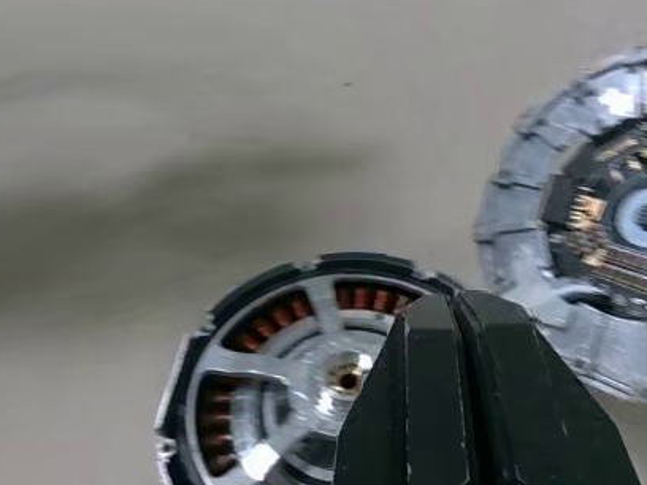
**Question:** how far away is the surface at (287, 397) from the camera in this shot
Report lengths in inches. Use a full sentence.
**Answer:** The surface at (287, 397) has a depth from the camera of 6.2 inches.

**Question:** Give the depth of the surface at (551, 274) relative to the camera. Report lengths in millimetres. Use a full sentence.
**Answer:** Seen from the camera, the surface at (551, 274) lies at a depth of 146 millimetres.

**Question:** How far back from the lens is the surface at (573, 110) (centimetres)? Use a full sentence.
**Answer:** The distance between the lens and the surface at (573, 110) is 15.0 centimetres.

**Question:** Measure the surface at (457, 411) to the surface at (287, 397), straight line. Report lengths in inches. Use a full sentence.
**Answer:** The segment joining the surface at (457, 411) and the surface at (287, 397) has a length of 3.8 inches.

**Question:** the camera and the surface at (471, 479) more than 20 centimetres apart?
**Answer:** No.

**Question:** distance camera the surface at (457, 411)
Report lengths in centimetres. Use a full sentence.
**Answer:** In camera coordinates, the surface at (457, 411) has a depth of 6.7 centimetres.

